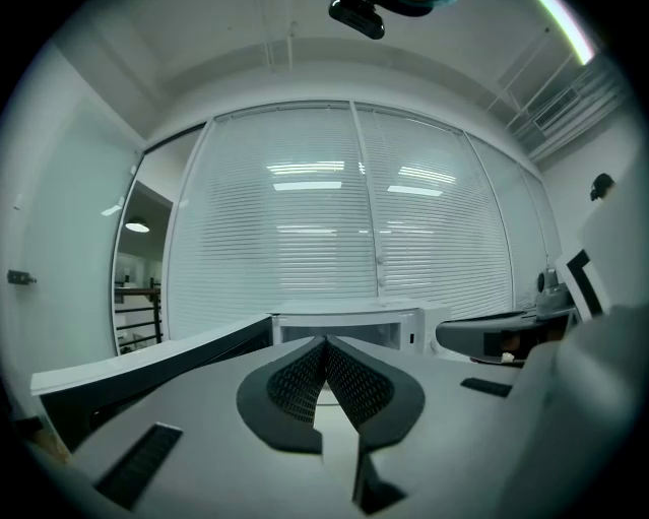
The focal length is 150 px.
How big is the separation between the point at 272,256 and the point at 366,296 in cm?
44.6

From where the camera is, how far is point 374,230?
0.68 metres

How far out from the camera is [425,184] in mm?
739

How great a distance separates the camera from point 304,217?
0.70 m

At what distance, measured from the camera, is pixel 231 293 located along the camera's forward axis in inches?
24.90

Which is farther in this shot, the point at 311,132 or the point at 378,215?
the point at 311,132

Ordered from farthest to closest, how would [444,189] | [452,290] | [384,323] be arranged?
1. [444,189]
2. [452,290]
3. [384,323]

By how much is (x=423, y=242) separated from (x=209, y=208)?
3.714ft

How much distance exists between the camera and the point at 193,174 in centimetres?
74.9

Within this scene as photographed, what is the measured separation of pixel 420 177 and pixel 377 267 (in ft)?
2.05

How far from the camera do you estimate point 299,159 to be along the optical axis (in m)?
0.76

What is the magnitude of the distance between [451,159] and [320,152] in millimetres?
937

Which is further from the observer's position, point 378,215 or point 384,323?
point 378,215

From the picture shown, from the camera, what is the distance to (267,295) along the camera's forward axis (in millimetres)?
634

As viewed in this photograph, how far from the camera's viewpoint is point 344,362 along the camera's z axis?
0.08m

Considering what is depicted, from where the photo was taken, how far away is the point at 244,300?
629mm

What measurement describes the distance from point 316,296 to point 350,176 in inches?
24.57

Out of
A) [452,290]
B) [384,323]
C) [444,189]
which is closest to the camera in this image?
[384,323]

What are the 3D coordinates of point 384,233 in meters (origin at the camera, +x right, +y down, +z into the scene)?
(0.278, -0.123, 0.679)

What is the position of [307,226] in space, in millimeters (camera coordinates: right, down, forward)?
(-79, -149, 688)

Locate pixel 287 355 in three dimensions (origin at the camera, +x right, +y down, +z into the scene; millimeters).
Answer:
(-21, 55, 78)

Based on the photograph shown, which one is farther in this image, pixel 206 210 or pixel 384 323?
pixel 206 210

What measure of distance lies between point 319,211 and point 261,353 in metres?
0.68
